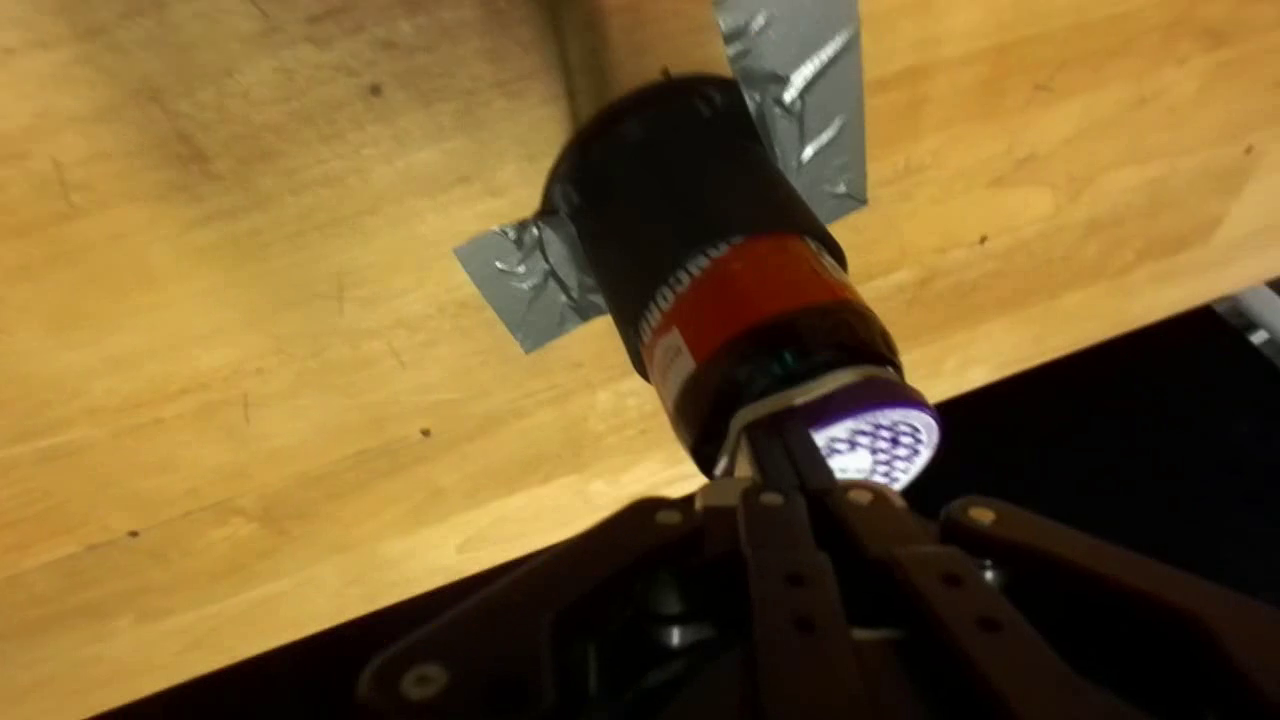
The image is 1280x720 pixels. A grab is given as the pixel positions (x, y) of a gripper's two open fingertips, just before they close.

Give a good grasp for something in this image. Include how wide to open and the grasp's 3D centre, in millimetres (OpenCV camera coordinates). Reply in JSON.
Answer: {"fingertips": [[658, 435], [911, 316]], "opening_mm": 79, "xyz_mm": [40, 4, 209]}

